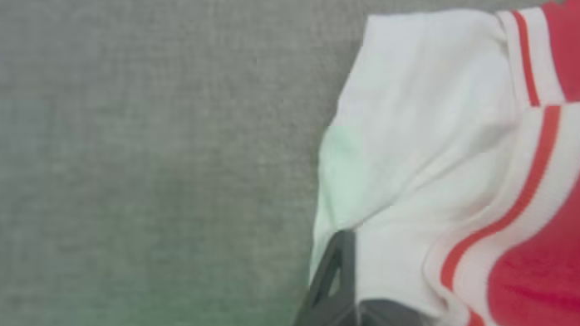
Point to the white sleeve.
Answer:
(413, 94)

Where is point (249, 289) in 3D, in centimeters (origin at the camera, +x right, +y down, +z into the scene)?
(-1.1, 3.5, 11.3)

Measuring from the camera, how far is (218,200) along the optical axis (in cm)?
12.5

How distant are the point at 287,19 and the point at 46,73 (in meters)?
0.085

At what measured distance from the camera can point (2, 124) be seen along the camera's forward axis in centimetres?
14.2

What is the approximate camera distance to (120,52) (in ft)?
0.507

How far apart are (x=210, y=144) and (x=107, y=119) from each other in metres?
0.035

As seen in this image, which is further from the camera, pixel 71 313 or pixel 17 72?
pixel 17 72

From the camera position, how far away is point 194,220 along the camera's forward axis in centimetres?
12.3

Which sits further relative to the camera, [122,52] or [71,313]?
[122,52]

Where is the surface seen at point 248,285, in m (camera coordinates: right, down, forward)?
(-0.011, 0.034, 0.114)

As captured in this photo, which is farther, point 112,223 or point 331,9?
point 331,9

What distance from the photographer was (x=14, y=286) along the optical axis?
11.9cm

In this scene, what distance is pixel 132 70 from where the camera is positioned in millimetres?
150

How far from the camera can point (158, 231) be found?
0.401 feet

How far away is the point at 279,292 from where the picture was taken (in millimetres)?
112
